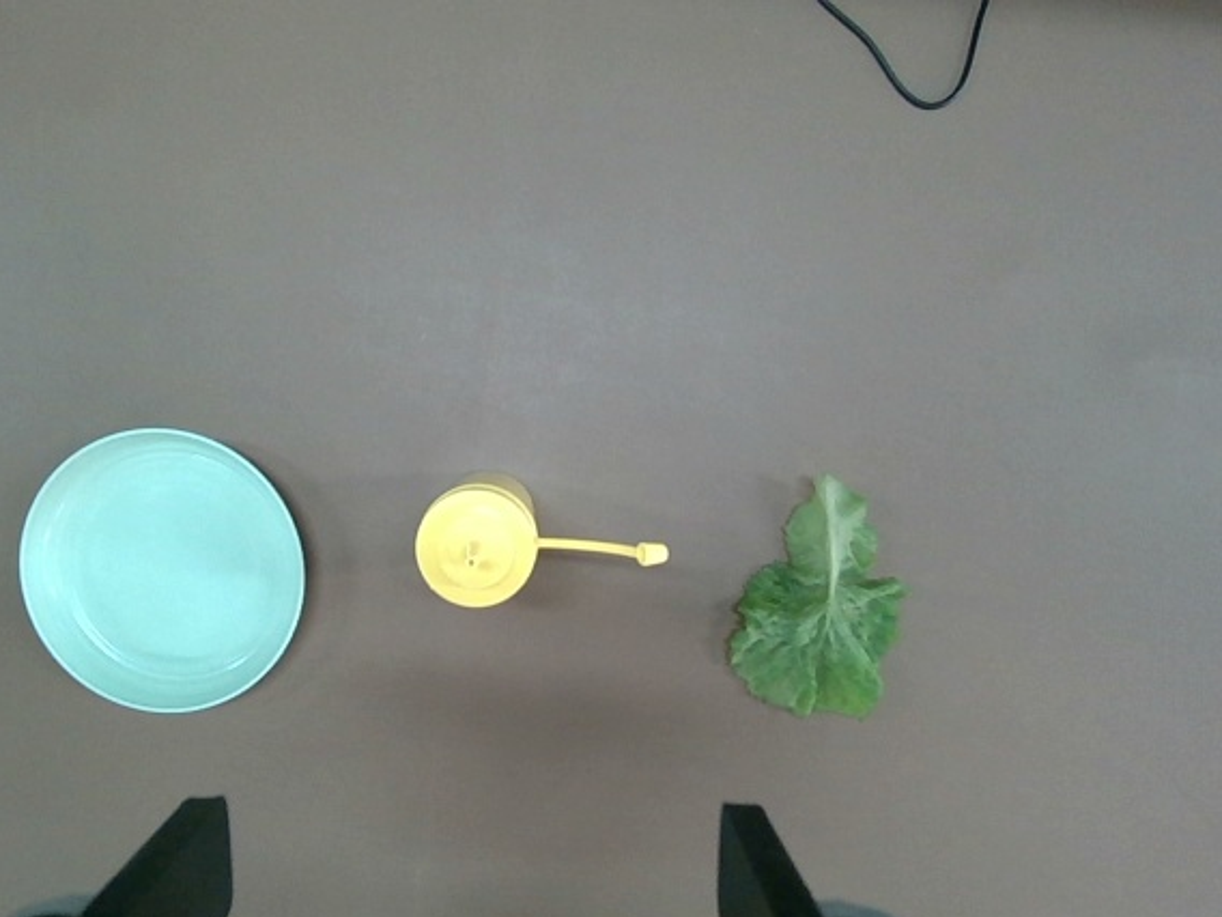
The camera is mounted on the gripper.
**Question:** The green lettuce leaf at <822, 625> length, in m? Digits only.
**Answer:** 0.162

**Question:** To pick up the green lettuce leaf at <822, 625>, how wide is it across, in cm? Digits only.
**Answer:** 10.7

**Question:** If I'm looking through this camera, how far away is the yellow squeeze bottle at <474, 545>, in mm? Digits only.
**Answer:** 417

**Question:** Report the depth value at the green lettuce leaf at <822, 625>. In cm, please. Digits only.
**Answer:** 57.4

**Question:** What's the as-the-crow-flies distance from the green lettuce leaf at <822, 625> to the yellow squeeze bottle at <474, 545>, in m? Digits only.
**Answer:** 0.283

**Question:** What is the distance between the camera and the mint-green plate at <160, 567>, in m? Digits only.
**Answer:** 0.590

